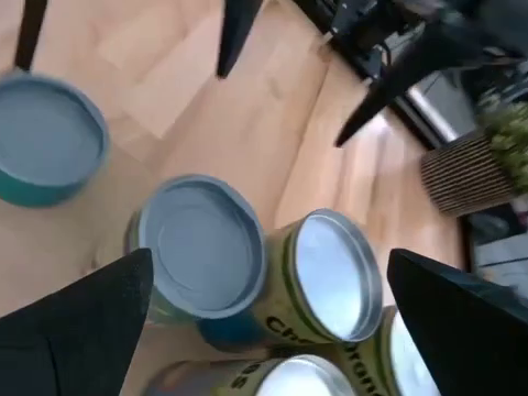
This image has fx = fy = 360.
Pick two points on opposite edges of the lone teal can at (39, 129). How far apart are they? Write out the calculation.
Physical size: about 7.4 cm
Opposite edges: (17, 205), (54, 80)
Size in the image = sqrt((54 - 17)^2 + (205 - 80)^2) = 130 px
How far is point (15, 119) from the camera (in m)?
0.182
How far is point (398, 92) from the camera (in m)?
0.188
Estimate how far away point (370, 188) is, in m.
0.515
